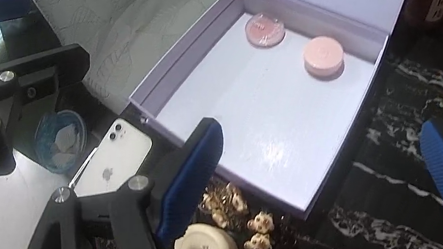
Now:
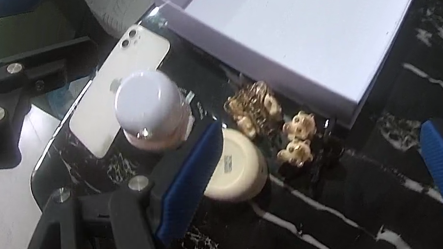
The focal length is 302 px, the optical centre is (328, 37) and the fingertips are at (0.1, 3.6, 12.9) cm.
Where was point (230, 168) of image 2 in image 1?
out of view
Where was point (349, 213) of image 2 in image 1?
out of view
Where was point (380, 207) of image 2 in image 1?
out of view
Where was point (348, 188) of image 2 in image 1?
out of view
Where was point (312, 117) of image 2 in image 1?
[270, 217]
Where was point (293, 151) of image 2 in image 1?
[256, 243]
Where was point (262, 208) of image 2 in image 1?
out of view
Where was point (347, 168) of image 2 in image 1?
out of view
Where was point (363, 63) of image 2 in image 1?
[317, 164]
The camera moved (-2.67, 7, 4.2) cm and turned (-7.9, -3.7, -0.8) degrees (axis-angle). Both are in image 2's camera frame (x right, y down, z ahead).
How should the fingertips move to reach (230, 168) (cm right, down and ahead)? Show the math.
Same point in image 1: out of view, so can't triangulate
Estimated depth ≈ 18.8 cm
Right of the camera ≈ -6.8 cm
Down from the camera ≈ 9.1 cm
Offset = (right, down, depth) − fingertips = (-6.8, 9.1, 18.8) − (0.1, 3.6, 12.9) = (-6.9, 5.5, 5.9) cm
Would the fingertips close on that exact spot? no
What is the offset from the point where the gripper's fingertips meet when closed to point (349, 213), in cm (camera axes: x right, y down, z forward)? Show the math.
Same point in image 1: out of view, so can't triangulate
Estimated depth ≈ 21.4 cm
Right of the camera ≈ 1.7 cm
Down from the camera ≈ 14.2 cm
Offset = (right, down, depth) − fingertips = (1.7, 14.2, 21.4) − (0.1, 3.6, 12.9) = (1.6, 10.6, 8.5) cm
Would the fingertips close on that exact spot? no
